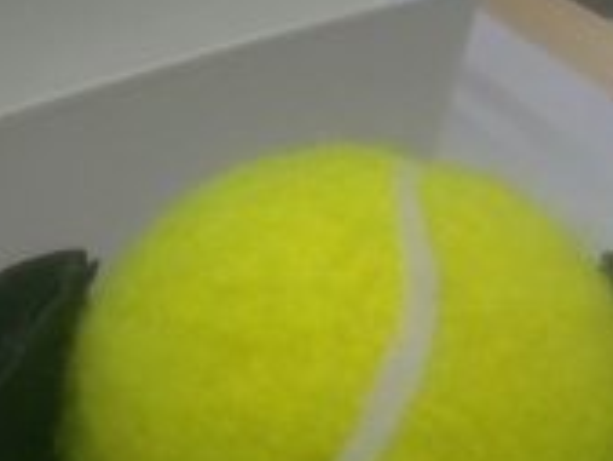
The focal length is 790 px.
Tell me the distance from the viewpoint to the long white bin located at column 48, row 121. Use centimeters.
Its depth is about 21.8 centimetres.
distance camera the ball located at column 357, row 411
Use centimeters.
I'd estimate 6.6 centimetres.
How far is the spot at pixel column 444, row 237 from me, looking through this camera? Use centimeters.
I'd estimate 7.6 centimetres.
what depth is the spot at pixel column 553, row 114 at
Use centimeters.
I'd estimate 39.3 centimetres.
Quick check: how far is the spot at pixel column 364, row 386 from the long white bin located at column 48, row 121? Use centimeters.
Roughly 17.5 centimetres.
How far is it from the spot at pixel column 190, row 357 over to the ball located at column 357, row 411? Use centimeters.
Just about 1.6 centimetres.
